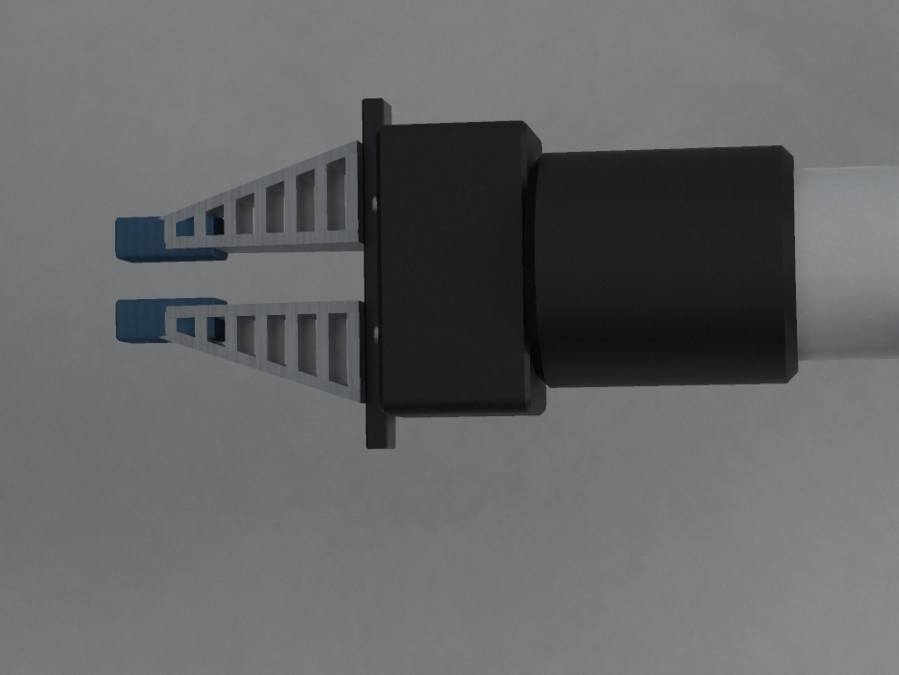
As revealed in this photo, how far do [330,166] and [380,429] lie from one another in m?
0.072

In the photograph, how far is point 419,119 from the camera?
0.924 m

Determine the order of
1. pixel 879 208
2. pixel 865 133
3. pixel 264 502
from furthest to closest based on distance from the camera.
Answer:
1. pixel 865 133
2. pixel 264 502
3. pixel 879 208

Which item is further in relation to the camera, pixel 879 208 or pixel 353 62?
pixel 353 62

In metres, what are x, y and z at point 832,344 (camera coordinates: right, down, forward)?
(0.098, 0.002, 0.642)

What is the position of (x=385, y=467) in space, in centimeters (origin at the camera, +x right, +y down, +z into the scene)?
(-2.2, 4.4, 85.0)

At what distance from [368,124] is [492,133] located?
3.8 cm

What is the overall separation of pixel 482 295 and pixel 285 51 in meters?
0.318

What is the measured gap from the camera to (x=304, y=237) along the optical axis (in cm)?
66.3

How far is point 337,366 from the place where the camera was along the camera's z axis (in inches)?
26.46

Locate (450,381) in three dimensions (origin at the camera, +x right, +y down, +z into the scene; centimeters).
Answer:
(0.0, 1.1, 64.7)

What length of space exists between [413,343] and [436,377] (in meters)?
0.011

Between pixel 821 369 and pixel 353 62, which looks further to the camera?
pixel 353 62

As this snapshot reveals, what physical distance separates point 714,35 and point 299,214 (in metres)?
0.318

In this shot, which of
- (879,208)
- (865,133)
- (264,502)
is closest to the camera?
(879,208)

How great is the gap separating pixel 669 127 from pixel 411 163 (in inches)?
11.24

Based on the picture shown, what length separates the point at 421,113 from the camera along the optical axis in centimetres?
92.6

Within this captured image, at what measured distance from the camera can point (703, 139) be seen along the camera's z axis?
36.14 inches

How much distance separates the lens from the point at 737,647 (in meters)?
0.815

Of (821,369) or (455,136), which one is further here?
(821,369)

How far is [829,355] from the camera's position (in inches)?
25.58

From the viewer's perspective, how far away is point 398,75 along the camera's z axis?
3.067 ft

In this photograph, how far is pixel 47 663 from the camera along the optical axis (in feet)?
2.675
